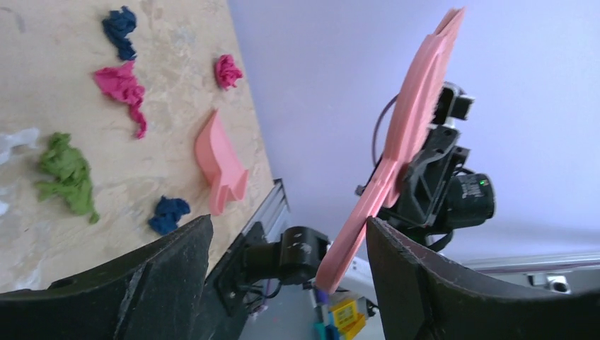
* **the surface at x=106, y=272 depth (from camera):** 8.2 cm
* **camera depth of the surface at x=482, y=239:** 75.7 cm
* **est. distance the surface at x=106, y=272 to the brush handle at x=354, y=241:** 10.7 cm
* **closer one (the brush handle at x=354, y=241, the surface at x=273, y=108):** the brush handle at x=354, y=241
